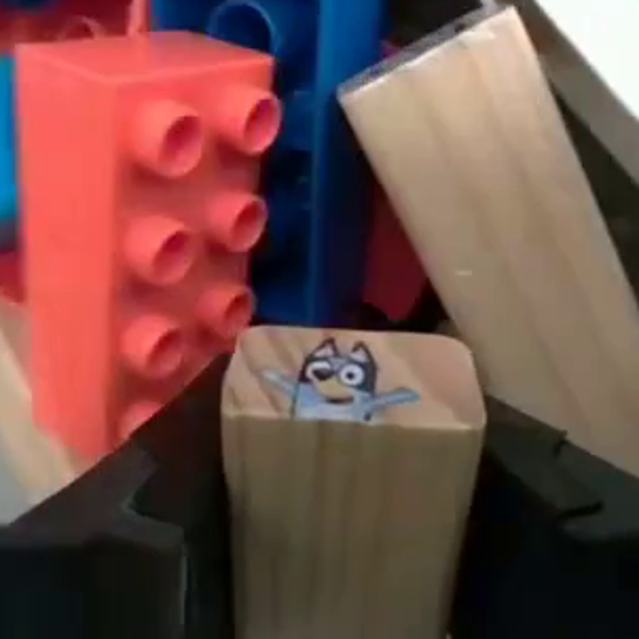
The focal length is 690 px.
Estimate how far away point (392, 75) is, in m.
0.089
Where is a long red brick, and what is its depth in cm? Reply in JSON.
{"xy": [144, 229], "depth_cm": 9.0}
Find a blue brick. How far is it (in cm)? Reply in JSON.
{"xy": [284, 72], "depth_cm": 9.9}
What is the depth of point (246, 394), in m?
0.076
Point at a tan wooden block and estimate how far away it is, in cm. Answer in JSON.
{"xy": [350, 485], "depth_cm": 7.6}
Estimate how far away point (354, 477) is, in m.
0.075
